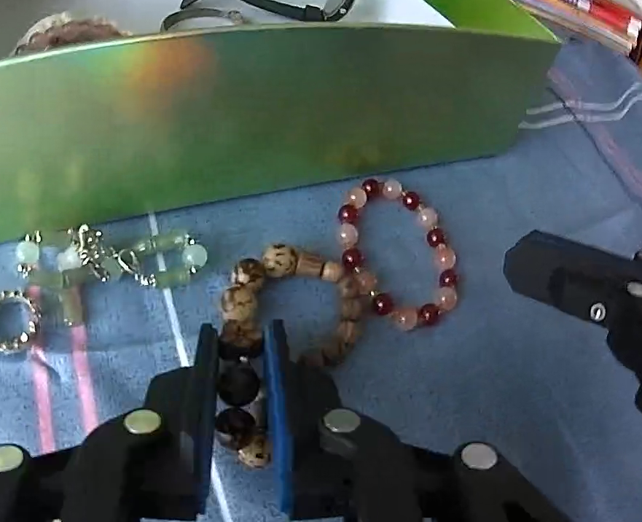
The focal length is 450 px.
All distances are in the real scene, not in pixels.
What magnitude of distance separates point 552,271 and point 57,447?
6.23 inches

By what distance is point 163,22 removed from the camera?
0.216m

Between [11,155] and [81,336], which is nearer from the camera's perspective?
[11,155]

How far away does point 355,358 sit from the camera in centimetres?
14.3

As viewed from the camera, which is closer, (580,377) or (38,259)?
(38,259)

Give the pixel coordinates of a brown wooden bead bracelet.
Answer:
(297,292)

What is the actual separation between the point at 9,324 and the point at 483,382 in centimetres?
16.0

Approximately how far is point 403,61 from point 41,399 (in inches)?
6.14

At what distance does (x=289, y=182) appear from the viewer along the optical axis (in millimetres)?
169

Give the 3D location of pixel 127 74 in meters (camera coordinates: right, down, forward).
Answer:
(-0.049, -0.048, 0.100)

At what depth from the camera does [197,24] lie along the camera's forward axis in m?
0.231

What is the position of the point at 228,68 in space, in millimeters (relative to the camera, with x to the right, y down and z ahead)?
(-24, -53, 113)

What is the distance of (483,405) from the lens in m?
0.144

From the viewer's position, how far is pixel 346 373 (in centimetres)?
13.9

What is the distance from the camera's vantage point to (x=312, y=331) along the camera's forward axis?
145mm

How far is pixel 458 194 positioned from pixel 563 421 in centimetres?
10.9

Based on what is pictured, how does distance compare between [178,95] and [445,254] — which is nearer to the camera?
[178,95]

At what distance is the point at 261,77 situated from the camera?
0.395ft

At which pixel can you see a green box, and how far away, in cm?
[166, 125], 12.1 cm
